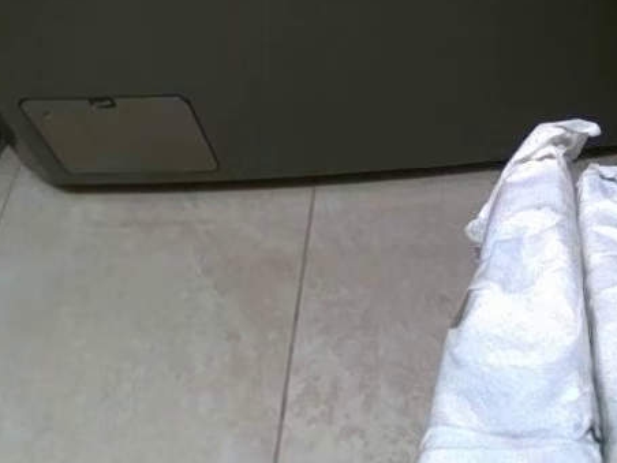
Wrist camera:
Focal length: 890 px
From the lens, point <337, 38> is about 0.765 m away.
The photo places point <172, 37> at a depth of 0.784 m.
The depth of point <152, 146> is 0.911 m.
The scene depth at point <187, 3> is 0.750 m.
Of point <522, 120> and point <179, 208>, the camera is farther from point <179, 208>.
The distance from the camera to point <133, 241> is 0.952 m.
